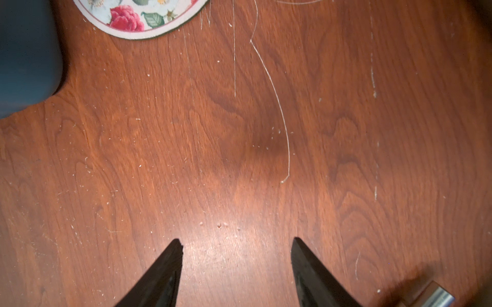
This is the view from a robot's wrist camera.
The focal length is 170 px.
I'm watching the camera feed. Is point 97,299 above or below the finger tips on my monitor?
Below.
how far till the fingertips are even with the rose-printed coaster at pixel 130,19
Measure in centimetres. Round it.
13 cm.
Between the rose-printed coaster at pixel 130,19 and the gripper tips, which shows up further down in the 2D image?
The gripper tips.
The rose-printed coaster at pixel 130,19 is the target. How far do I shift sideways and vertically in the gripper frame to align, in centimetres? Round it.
Left 10 cm; up 12 cm.
